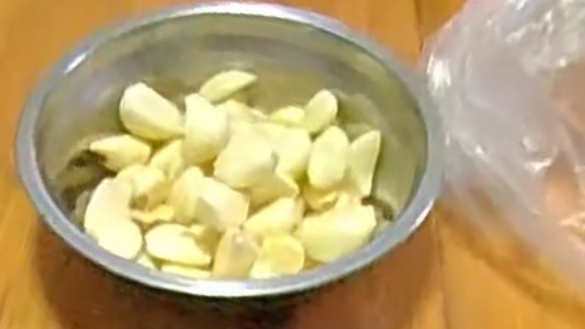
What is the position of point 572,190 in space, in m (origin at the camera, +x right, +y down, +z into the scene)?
(0.128, 0.012, 0.445)

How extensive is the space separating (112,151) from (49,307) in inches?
3.18

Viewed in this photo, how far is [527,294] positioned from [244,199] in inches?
4.98

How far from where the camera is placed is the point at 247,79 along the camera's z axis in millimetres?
465

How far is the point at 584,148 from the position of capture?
472 millimetres

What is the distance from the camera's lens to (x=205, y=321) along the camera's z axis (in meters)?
0.384

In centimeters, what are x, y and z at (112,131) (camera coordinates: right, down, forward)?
(-8.5, -1.5, 44.5)

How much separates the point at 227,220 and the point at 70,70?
9.5 cm

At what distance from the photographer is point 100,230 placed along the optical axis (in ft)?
1.279

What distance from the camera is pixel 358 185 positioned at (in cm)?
42.9

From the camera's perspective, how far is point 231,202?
0.396 meters

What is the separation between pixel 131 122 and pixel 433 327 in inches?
6.55

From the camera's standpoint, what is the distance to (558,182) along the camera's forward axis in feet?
1.466

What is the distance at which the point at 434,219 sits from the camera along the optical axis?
43.2 centimetres

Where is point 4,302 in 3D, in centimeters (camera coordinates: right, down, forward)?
(-12.2, 5.8, 39.8)

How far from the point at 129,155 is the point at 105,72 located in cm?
4.1

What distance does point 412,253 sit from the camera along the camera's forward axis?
420mm
